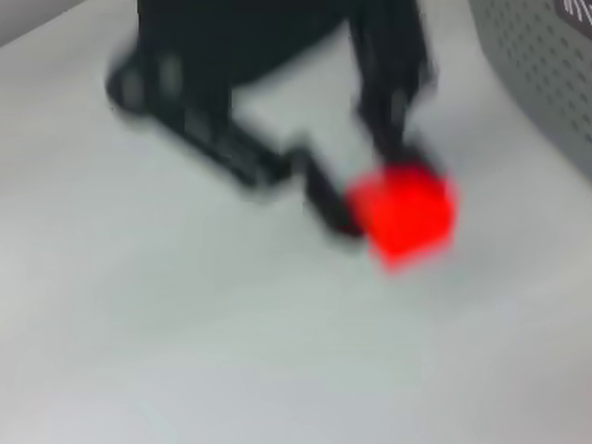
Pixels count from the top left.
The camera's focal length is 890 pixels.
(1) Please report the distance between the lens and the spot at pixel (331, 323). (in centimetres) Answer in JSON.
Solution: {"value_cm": 39.2}
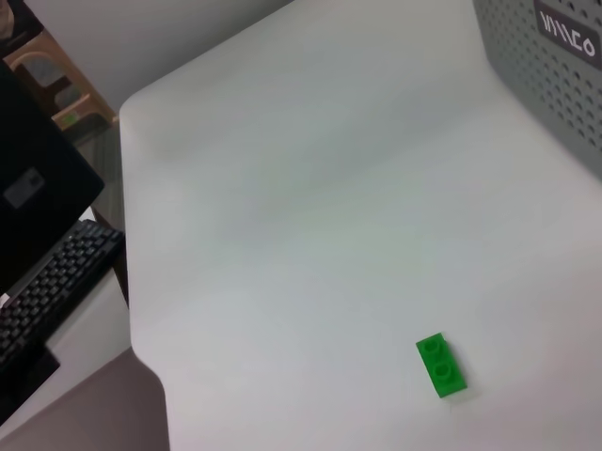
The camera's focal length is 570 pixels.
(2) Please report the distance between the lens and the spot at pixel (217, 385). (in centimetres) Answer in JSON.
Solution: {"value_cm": 37.0}
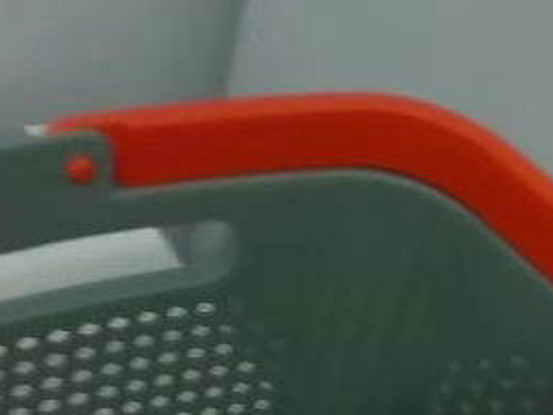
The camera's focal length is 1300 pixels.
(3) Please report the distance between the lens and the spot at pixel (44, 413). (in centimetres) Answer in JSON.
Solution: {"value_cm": 41.2}
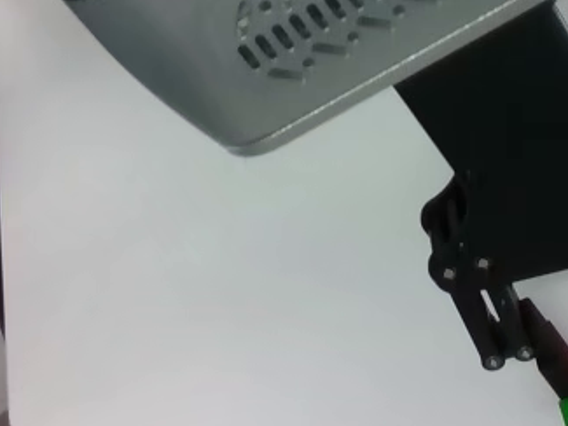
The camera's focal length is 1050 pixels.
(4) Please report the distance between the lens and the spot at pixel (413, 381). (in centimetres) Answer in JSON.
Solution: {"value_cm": 36.5}
